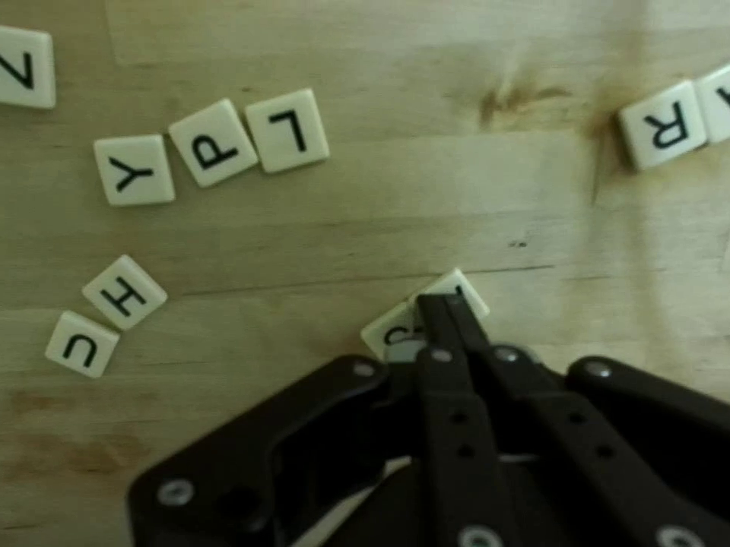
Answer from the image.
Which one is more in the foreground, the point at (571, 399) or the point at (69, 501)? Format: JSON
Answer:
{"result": "point at (571, 399)"}
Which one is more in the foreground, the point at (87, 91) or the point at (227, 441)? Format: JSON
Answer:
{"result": "point at (227, 441)"}
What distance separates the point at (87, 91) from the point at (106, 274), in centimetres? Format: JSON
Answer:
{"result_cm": 5.2}
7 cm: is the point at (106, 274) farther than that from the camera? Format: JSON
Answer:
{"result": true}
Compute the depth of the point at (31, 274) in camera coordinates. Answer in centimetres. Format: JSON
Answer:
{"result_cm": 16.7}
